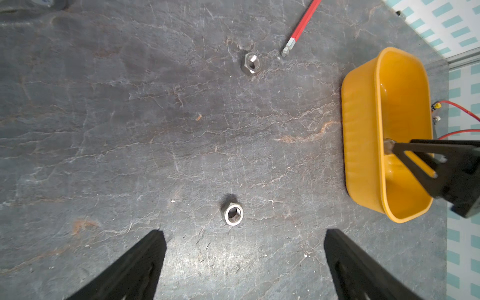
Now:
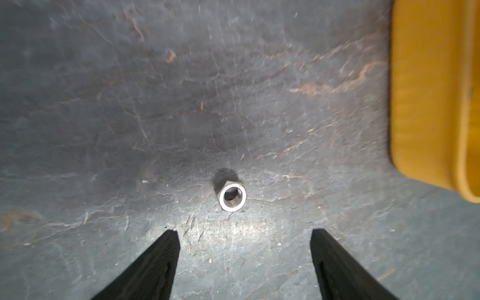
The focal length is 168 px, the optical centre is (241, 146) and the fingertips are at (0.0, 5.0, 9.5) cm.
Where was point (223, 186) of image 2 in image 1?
[228, 206]
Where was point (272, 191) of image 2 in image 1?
[261, 212]
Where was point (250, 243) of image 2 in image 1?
[244, 253]
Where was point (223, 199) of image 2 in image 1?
[227, 216]
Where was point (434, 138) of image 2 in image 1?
[369, 176]
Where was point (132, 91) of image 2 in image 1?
[172, 138]
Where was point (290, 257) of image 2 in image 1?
[273, 267]
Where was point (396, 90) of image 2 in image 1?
[346, 141]
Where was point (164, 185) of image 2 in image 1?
[186, 204]
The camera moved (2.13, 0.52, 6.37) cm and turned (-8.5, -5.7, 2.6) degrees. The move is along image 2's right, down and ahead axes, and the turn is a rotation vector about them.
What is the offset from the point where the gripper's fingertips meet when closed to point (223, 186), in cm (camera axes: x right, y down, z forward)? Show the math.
Same point in image 1: (228, 206)
Lens distortion: small
Corrected for the turn = (228, 206) rotated by (8.5, 5.7, -2.6) degrees = (247, 179)
Parallax in x = 247 - 223 = 24 px
Pixels from centre = 247 - 241 = 6 px
Depth = (focal length * move right - pixels from centre * move ahead) / parallax = (168 * 2.13 - 6 * 6.37) / 24 = (357.84 - 38.22) / 24 = 319.62 / 24 = 13.3 cm
Right of the camera ~ -1.4 cm
Down from the camera ~ 3.0 cm
Offset = (right, down, depth) - fingertips = (-1.4, 3.0, 13.3) - (0.0, 5.0, 9.5) = (-1.4, -2.0, 3.8) cm
Between the fingers? no
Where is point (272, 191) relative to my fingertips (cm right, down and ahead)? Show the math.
Same point in image 1: (261, 212)
Lens distortion: small
Corrected for the turn = (261, 212) rotated by (8.5, 5.7, -2.6) degrees = (279, 184)
Parallax in x = 279 - 272 = 7 px, too small to triangulate
Depth by eye ~ 16.5 cm
Right of the camera ~ 3.1 cm
Down from the camera ~ 4.2 cm
Offset = (right, down, depth) - fingertips = (3.1, 4.2, 16.5) - (0.0, 5.0, 9.5) = (3.1, -0.8, 7.0) cm
Between the fingers? no
